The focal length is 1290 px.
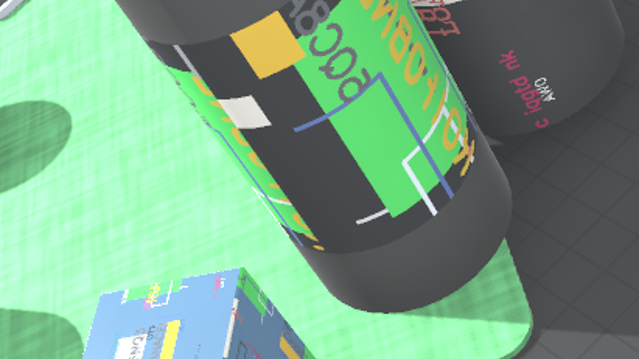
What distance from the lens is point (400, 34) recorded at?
446 millimetres

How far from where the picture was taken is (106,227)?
62.9 centimetres

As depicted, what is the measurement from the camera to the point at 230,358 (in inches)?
17.20

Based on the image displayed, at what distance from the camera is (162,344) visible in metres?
0.45

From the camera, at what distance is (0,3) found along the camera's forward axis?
2.665ft

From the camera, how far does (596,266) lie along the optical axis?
0.49m

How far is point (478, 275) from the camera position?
1.668 ft

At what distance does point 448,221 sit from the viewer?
0.49 m

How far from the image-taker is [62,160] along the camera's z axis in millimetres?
683

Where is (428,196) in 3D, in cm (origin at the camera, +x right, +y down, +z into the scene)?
(4.0, 0.6, 47.6)
